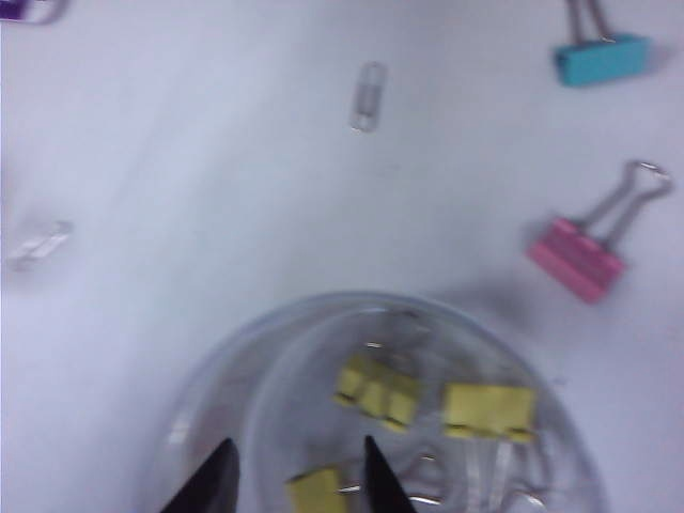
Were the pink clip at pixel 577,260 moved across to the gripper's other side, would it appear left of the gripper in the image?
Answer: Yes
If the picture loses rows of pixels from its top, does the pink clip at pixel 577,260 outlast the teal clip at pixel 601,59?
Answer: Yes
